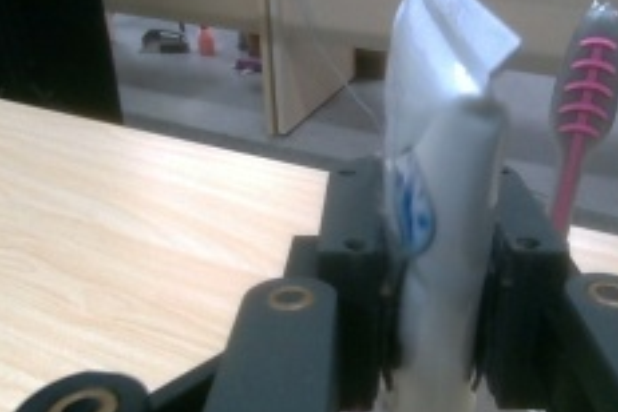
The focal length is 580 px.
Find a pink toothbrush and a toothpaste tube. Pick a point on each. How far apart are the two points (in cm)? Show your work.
Pink toothbrush: at (581, 97), depth: about 11.7 cm
Toothpaste tube: at (442, 177), depth: about 7.1 cm
Gap in the image plane: about 3.7 cm
Depth gap = 11.7 - 7.1 = 4.6 cm
Distance = sqrt(gap in the image plane^2 + depth gap^2) = sqrt(3.7^2 + 4.6^2) = 5.9 cm
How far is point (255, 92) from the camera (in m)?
2.19
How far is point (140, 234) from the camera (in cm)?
35.6
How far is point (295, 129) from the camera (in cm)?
191.3
